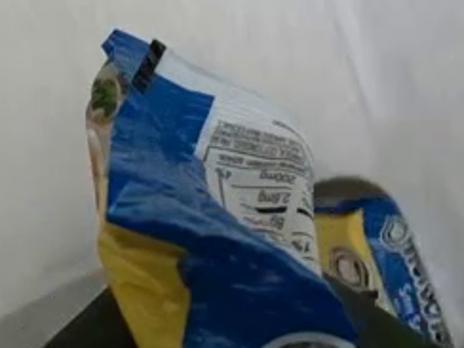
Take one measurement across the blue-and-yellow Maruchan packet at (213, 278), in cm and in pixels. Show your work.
True size ≈ 2.8 cm
Opposite edges: (117, 299), (318, 256)
Size in the image = √((318 - 117)² + (299 - 256)²) = 206 px
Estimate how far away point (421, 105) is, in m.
0.317
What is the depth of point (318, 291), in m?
0.075
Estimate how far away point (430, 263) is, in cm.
33.0
